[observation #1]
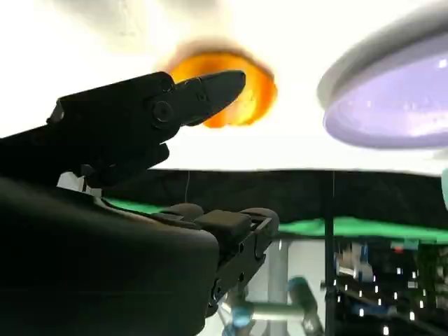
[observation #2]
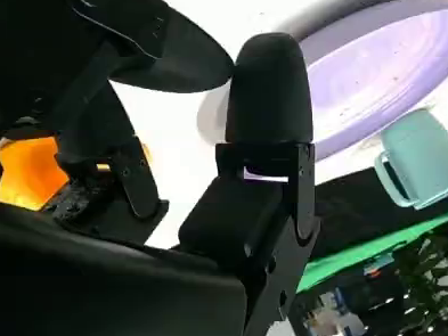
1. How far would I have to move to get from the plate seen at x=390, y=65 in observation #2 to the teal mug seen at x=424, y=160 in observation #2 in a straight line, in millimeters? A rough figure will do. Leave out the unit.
177
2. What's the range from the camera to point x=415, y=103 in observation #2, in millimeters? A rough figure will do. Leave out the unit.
364
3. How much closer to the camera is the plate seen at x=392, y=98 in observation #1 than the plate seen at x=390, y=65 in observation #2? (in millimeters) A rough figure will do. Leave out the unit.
83
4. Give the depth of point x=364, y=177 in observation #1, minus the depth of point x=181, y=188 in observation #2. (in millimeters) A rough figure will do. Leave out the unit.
441
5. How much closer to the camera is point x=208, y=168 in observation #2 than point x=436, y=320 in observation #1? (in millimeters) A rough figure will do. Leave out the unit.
2969
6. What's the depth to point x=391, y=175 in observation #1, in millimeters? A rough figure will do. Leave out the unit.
820
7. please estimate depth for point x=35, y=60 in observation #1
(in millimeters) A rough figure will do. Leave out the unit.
219
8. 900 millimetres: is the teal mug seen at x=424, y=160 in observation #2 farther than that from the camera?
no
